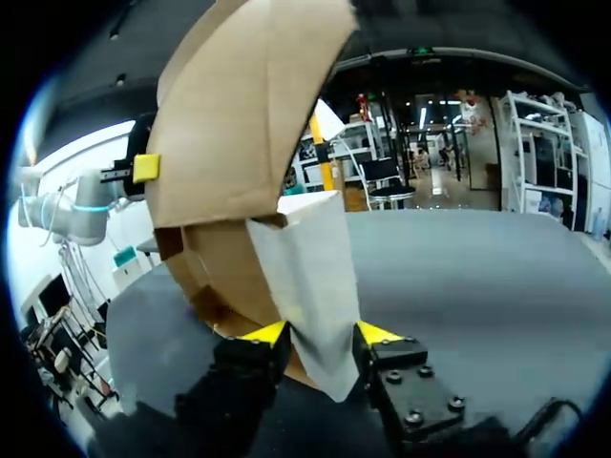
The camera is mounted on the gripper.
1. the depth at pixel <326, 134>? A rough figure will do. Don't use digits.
six hundred seventy-eight millimetres
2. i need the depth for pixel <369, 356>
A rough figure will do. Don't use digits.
seventy-two millimetres
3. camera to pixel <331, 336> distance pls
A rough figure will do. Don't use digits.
ninety-seven millimetres
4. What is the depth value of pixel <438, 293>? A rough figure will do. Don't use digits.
two hundred one millimetres
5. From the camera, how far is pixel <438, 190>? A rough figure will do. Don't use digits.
three thousand seven hundred forty-one millimetres
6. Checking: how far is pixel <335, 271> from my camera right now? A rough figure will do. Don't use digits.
ninety millimetres
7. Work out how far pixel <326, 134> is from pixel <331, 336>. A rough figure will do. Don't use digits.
seven hundred forty-eight millimetres
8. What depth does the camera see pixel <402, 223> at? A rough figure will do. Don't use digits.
four hundred thirty-eight millimetres
